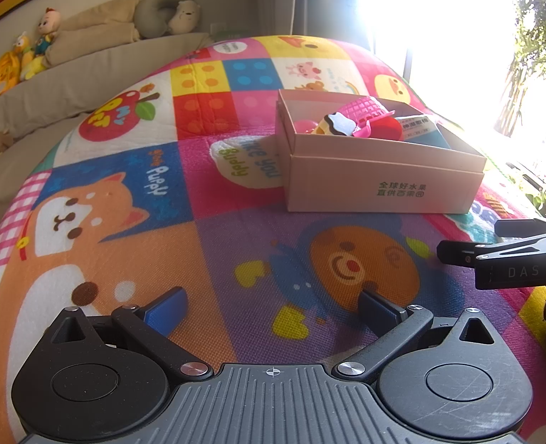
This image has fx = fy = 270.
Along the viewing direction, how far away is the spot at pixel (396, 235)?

20.3 cm from the camera.

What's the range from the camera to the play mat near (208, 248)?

It's about 18.6 cm away.

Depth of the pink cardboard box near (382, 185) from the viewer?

I'd estimate 20.5 cm.

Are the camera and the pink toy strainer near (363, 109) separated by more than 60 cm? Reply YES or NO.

NO

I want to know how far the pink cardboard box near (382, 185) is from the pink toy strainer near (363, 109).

Somewhere around 11.9 cm.

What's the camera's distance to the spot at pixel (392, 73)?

About 54.5 cm.

